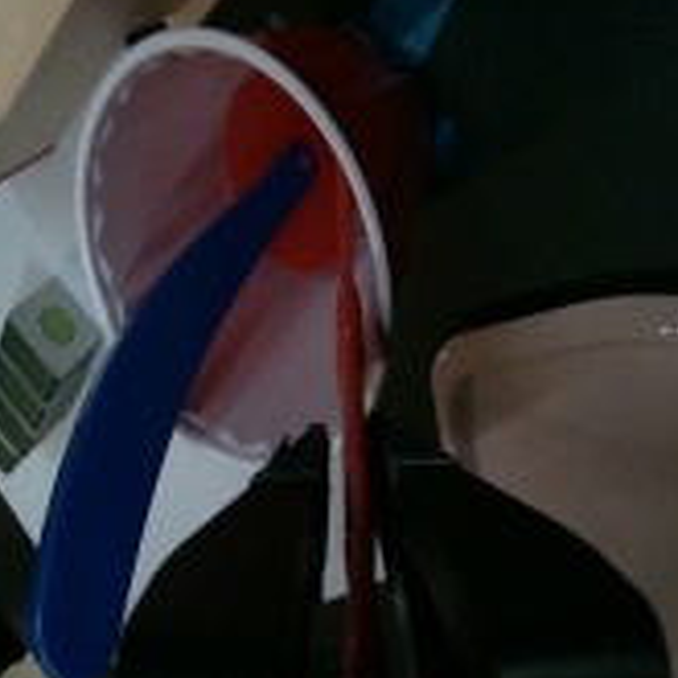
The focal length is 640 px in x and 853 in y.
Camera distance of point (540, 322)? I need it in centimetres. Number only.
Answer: 26.0
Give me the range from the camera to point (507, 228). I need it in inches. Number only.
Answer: 10.2
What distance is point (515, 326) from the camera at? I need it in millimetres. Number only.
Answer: 264
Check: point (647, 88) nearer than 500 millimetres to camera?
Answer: yes
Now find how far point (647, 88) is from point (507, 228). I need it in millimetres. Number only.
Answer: 60
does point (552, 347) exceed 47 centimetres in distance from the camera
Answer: no
